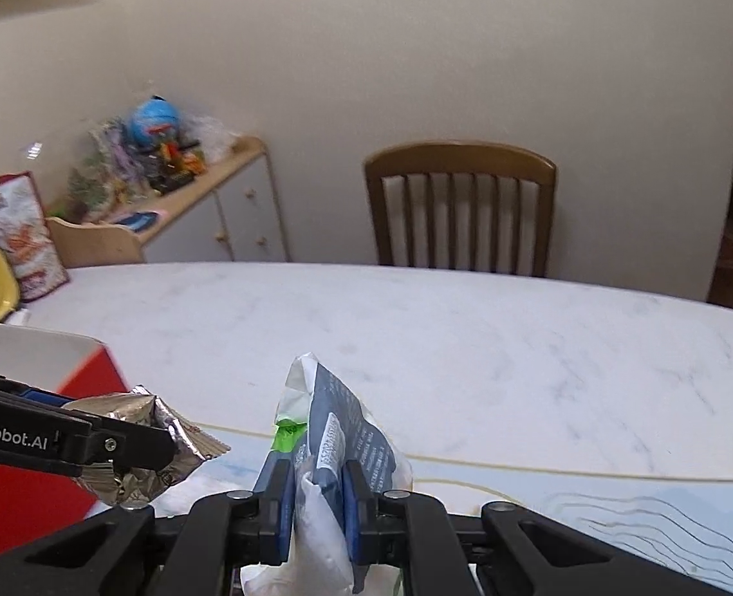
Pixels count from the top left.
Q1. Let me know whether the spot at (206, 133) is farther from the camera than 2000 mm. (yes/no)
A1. No

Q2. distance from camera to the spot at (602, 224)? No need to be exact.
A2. 1129 mm

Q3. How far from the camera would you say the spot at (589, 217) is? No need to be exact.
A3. 1129 mm

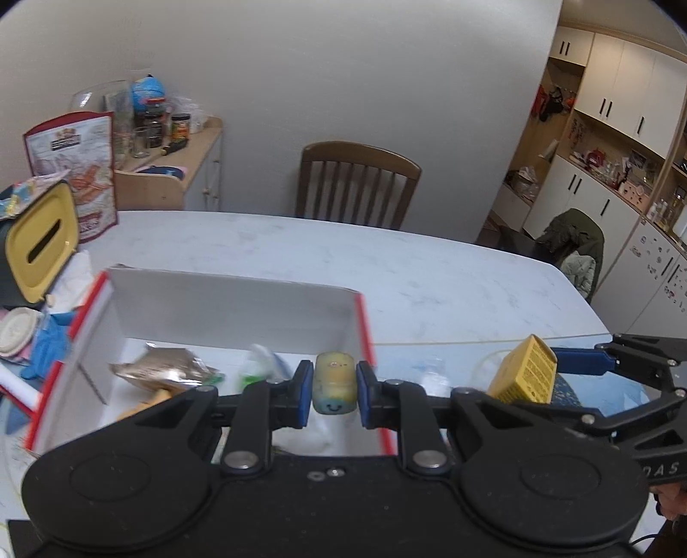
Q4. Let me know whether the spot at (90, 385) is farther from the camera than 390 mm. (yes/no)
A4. No

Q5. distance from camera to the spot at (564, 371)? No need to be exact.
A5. 186 mm

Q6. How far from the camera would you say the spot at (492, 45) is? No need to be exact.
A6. 860 mm

